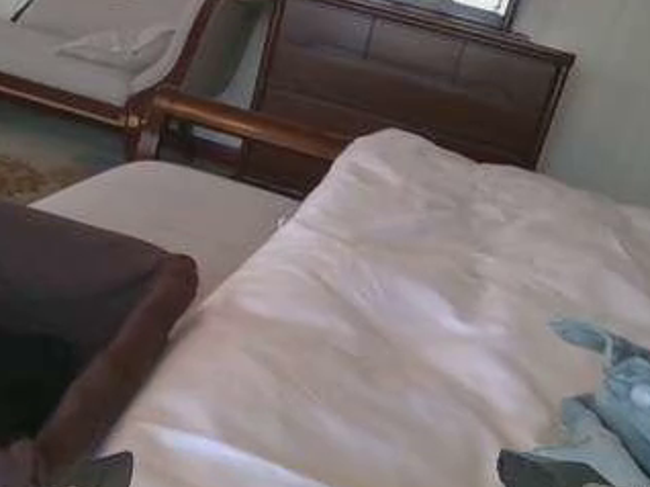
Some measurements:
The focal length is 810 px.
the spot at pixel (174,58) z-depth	10.1 feet
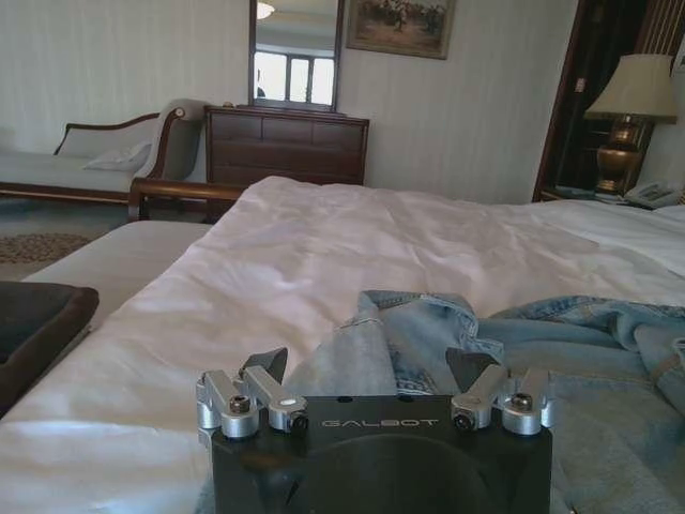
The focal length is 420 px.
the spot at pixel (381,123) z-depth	11.6 feet
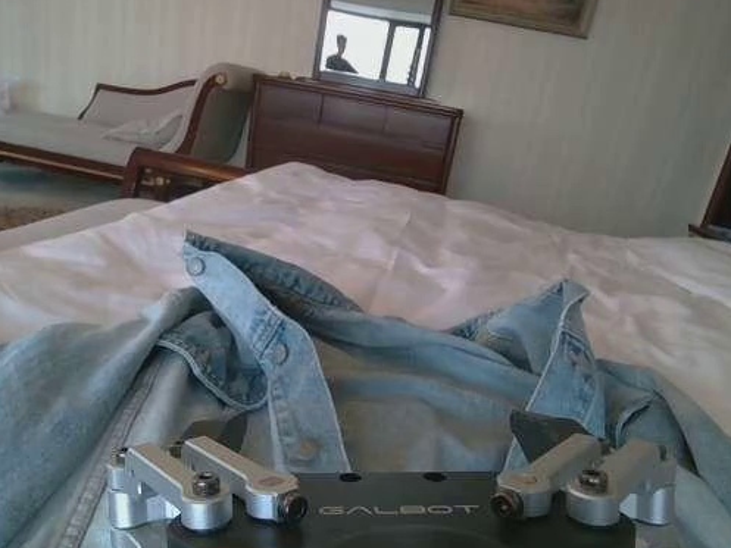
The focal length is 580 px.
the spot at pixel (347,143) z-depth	10.8 feet
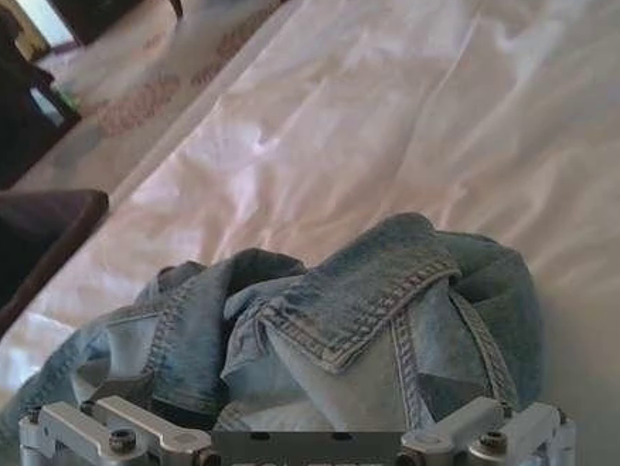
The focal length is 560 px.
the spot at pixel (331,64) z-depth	3.0 feet
